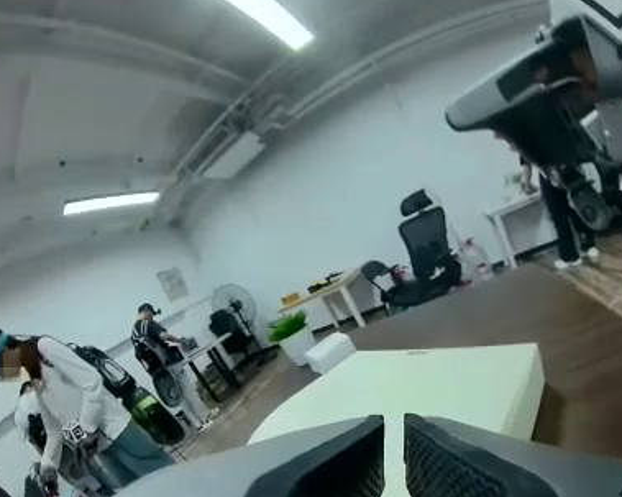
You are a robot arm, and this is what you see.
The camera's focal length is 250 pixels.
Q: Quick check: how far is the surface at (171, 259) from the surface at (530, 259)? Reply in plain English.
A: About 17.8ft, straight-line.
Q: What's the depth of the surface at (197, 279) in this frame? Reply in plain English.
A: 15.3ft.
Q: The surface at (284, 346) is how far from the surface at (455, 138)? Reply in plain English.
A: I'd say 9.7ft.
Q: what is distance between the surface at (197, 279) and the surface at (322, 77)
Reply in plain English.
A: I'd say 12.5ft.
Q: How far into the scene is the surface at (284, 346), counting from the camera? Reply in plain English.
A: It's 2.2ft away.
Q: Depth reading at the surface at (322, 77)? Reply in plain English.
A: It's roughly 9.9ft from the lens.
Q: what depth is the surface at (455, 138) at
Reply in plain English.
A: It's 8.2ft away.
